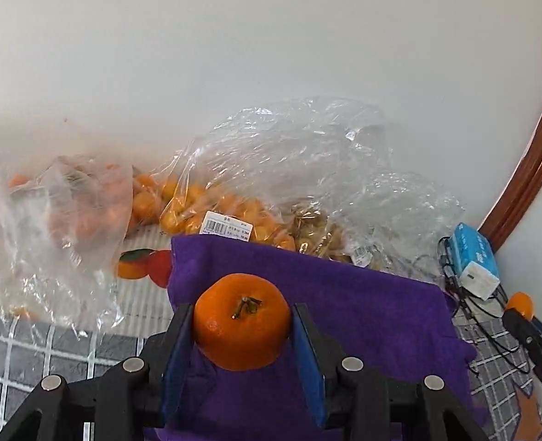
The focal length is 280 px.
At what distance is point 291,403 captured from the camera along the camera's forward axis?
0.691 feet

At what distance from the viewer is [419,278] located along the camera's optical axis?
392 millimetres

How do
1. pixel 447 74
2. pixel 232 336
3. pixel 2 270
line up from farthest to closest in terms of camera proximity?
1. pixel 447 74
2. pixel 2 270
3. pixel 232 336

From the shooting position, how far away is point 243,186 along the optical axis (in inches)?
13.58

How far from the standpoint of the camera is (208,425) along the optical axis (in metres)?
0.177

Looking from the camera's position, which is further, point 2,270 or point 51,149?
point 51,149

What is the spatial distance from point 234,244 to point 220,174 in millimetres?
91

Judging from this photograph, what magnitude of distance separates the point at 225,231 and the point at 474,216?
0.581 meters

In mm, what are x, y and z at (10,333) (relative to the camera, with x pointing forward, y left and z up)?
(155, 229, -98)

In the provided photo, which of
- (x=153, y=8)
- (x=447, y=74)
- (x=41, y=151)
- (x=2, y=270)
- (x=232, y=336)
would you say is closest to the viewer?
(x=232, y=336)

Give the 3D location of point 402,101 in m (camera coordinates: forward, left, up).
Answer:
(0.361, -0.197, 0.176)

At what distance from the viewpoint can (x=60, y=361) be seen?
166 mm

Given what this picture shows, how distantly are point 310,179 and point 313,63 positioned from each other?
154mm

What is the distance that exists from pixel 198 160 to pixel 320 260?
0.181 metres

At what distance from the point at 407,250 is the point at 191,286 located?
0.346m

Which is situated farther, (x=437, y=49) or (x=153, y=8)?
(x=437, y=49)

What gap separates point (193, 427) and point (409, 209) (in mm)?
388

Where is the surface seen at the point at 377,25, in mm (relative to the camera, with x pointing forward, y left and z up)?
(289, -147, 258)

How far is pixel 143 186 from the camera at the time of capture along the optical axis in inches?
12.80

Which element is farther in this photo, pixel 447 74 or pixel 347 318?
pixel 447 74

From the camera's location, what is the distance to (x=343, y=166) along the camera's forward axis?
0.373 metres

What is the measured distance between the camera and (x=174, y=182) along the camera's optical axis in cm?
31.7

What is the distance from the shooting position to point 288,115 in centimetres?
32.1
